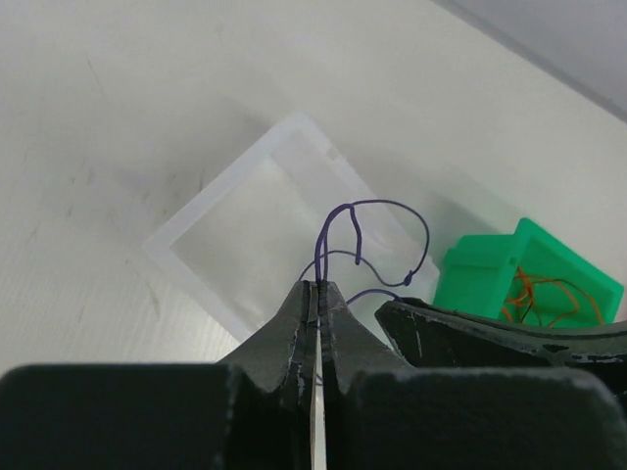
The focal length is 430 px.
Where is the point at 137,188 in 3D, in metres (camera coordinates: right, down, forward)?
(-0.125, -0.033, 0.305)

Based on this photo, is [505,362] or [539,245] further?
[539,245]

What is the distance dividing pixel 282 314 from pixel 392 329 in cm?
12.6

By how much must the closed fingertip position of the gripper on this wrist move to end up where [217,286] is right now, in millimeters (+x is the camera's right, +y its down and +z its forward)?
(-73, 19, 171)

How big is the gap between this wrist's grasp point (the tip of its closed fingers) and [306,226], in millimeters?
197

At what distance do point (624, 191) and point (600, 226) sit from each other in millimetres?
58

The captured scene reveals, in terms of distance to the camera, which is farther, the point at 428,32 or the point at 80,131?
the point at 428,32

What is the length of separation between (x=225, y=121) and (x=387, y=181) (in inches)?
5.68

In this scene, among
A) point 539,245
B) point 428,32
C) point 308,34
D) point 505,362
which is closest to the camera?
point 505,362

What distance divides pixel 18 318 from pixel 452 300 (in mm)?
314

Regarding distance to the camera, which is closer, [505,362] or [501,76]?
[505,362]

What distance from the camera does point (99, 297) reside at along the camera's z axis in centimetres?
29.6

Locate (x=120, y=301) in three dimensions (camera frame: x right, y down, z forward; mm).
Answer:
(-135, 46, 300)

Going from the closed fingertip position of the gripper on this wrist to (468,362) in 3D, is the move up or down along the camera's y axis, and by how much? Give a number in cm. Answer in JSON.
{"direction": "down", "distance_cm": 4.0}

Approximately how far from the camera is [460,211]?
39.7cm

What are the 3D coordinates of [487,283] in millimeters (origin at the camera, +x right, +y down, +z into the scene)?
(129, 36, 314)

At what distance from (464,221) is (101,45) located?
0.33 metres

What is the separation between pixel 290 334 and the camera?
9.5 centimetres

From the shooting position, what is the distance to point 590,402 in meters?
0.03

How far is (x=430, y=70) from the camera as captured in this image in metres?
0.39

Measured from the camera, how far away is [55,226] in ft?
0.95

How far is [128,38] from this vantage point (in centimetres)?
31.0

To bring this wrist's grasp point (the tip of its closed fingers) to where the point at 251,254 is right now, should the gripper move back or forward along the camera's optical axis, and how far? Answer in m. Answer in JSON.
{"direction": "forward", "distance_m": 0.180}

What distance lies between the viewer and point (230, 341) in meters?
0.32

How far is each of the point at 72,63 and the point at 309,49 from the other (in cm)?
17.7

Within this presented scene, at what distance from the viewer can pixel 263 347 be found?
0.286 feet

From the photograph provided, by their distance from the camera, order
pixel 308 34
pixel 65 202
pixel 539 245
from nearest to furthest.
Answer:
1. pixel 65 202
2. pixel 539 245
3. pixel 308 34
